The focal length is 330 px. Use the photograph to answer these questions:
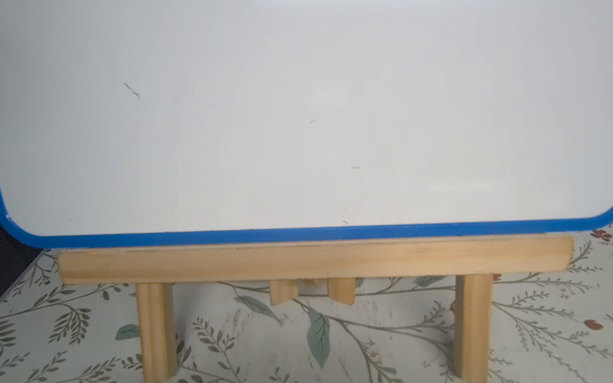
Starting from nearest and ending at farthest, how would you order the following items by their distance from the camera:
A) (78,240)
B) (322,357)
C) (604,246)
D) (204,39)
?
(204,39) → (78,240) → (322,357) → (604,246)

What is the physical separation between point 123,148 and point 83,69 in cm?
3.4

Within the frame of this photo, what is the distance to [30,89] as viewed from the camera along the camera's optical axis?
5.97 inches

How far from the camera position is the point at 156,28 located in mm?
143

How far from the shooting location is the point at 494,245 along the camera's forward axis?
140 millimetres

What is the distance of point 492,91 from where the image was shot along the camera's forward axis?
14.0 cm

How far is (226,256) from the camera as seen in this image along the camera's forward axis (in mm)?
150

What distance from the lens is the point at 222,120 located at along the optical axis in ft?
0.490

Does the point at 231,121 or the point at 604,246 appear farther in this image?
the point at 604,246

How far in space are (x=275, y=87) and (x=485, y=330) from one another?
15.7 centimetres

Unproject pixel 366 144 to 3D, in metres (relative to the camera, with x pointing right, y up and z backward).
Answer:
(0.027, 0.019, -0.148)

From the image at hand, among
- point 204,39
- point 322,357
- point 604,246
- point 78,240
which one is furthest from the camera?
point 604,246

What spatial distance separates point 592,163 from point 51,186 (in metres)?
0.250

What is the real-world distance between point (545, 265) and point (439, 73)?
0.090 m

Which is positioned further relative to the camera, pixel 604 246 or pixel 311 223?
pixel 604 246

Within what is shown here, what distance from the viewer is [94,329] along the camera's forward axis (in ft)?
0.739

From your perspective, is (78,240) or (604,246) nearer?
(78,240)

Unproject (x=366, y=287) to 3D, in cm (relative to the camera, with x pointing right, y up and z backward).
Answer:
(4.5, -6.7, -23.7)

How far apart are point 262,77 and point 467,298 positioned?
143 millimetres

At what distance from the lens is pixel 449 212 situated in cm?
15.2

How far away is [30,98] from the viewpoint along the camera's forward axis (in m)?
0.152

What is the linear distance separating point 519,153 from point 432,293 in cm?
12.0

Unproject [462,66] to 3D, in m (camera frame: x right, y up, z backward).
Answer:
(0.065, 0.048, -0.139)
